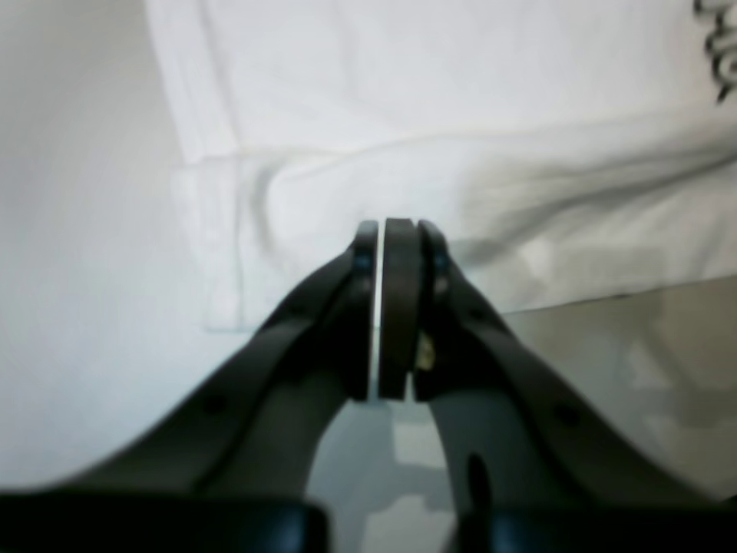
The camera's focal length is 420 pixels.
Range to the spot at (368, 528)?

Depth: 7.8 inches.

For the log: distance between the spot at (338, 511) and the spot at (54, 422)?

Looks like 5.6 inches.

I want to know how far the spot at (126, 216) is from the camera.

Roughly 7.8 inches.

Estimate the distance that separates the spot at (126, 216) and the spot at (368, 528).

7.2 inches or so.

What's the z-distance of the spot at (54, 422) from the camera?

It's roughly 8.1 inches from the lens.

Looking at this photo, what's the depth of the spot at (236, 26)?

Looks like 7.4 inches.

